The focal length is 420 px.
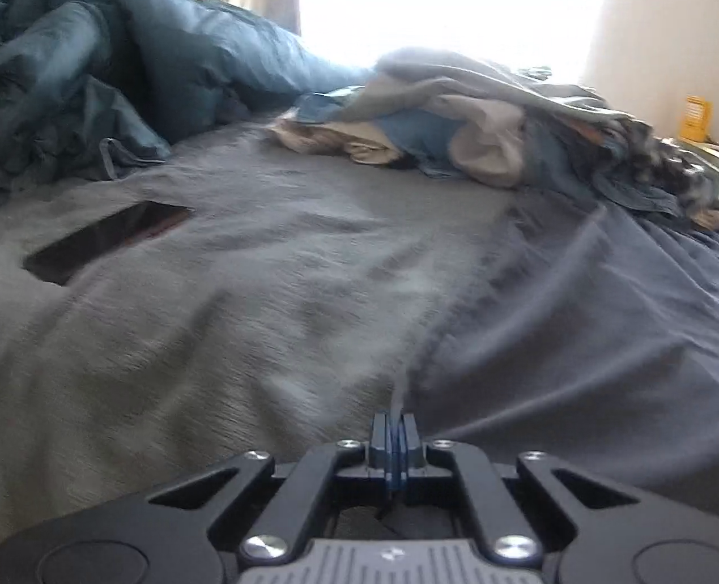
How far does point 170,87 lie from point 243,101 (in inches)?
7.38

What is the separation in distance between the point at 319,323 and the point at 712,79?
9.177 ft

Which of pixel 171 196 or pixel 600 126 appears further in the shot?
pixel 600 126

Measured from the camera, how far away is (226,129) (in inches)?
27.23

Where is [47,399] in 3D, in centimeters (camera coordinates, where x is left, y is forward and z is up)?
(15.5, 16.1, -4.9)

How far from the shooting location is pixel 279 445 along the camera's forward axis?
0.536 feet

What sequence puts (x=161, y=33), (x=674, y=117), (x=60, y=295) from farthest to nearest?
(x=674, y=117) > (x=161, y=33) > (x=60, y=295)

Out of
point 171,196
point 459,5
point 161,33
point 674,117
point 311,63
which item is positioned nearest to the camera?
point 171,196

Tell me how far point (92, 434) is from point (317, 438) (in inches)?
4.18

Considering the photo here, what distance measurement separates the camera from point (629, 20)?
1618 millimetres

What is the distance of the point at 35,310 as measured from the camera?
8.07 inches

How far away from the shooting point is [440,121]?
1.803 ft

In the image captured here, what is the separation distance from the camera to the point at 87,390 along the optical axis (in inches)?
6.77

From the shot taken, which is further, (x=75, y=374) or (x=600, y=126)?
(x=600, y=126)

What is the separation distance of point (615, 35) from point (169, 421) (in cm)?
259.8

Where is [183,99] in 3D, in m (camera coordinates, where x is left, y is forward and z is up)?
(0.291, 0.599, 0.319)

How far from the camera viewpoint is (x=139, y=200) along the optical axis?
1.279 ft

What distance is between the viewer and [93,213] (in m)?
0.361

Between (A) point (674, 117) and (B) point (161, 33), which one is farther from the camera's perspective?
(A) point (674, 117)

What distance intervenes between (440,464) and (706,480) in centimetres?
15.7

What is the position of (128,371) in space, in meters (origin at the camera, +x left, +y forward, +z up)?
(0.115, 0.184, -0.037)

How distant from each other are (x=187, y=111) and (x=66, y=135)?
22.5cm

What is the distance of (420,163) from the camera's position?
58.6cm
